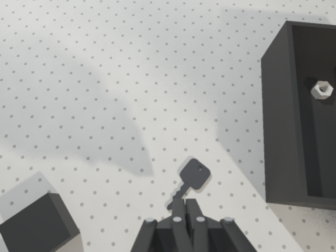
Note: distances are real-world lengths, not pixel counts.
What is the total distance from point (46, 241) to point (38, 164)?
7.0 cm

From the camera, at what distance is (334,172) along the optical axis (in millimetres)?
206

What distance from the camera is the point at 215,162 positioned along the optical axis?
210 mm

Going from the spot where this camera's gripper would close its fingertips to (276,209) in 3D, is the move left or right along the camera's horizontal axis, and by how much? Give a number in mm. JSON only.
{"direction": "right", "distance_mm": 84}

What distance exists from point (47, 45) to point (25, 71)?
0.123ft

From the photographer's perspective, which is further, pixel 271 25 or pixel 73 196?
pixel 271 25

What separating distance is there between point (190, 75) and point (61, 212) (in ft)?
0.58

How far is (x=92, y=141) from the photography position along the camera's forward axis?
216mm

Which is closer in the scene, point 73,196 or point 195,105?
point 73,196

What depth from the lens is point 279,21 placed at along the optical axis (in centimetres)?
26.8

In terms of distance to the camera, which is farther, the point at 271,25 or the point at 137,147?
the point at 271,25

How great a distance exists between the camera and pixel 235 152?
0.21 metres

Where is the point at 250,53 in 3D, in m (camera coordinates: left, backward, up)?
(-0.092, -0.252, 0.082)

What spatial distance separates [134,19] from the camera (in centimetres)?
26.6

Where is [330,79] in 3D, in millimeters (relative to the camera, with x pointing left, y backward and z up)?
(-174, -238, 49)

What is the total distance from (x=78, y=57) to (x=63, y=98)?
0.166 ft

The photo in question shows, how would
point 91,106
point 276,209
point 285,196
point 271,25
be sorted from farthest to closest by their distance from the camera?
point 271,25
point 91,106
point 276,209
point 285,196

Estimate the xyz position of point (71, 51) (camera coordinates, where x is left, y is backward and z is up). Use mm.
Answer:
(108, -249, 83)

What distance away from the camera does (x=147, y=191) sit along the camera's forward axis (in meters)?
0.20

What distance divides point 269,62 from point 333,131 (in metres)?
0.09

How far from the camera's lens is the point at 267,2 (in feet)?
0.91

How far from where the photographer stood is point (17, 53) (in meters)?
0.25

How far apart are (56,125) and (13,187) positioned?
0.07 metres

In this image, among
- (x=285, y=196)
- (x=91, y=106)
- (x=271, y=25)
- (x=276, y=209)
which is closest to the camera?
(x=285, y=196)

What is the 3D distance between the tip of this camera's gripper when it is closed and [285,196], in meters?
0.08

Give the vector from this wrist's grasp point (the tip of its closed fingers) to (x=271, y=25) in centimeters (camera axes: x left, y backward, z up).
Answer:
(-11.1, -10.8, 18.0)
